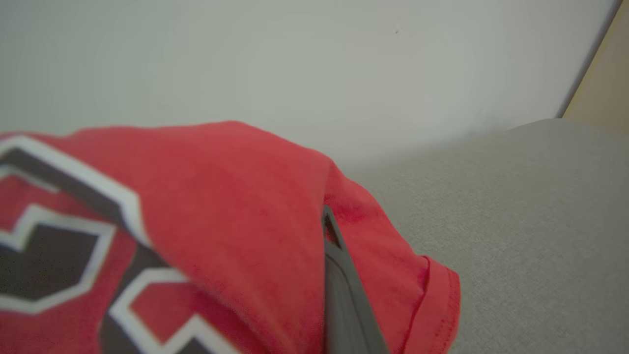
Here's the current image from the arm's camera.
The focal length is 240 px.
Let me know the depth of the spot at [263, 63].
35.8 centimetres

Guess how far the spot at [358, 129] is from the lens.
48.1 centimetres

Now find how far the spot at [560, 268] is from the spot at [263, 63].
44.3 centimetres

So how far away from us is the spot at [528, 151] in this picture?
38.1 centimetres

